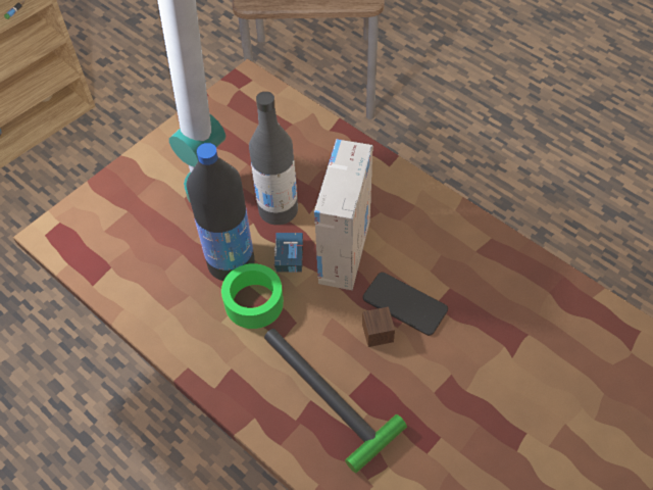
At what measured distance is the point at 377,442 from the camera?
1272 mm

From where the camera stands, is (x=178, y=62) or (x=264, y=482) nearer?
(x=178, y=62)

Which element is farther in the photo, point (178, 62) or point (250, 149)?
point (250, 149)

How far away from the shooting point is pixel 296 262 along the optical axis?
1464mm

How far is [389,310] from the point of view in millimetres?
1381

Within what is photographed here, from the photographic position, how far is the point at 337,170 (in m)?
1.329

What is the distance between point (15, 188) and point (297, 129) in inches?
50.75

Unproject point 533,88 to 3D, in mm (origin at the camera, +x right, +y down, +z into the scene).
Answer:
(702, -532, 2768)

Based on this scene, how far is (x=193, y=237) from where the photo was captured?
1530 millimetres

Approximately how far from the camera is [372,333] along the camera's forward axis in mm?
1358

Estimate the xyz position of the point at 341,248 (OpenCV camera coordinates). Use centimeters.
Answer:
(2.5, 0.6, 135.3)

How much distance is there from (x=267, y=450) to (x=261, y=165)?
18.71 inches

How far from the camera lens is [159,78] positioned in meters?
2.834

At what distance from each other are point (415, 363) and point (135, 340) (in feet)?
1.591

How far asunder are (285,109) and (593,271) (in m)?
1.136

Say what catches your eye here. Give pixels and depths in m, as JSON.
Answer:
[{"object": "phone", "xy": [406, 303], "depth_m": 1.431}, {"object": "block", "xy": [378, 327], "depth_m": 1.364}, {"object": "bottle", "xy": [219, 212], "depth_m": 1.300}]

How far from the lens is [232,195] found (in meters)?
1.286

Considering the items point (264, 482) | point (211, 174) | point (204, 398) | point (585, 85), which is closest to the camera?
point (211, 174)
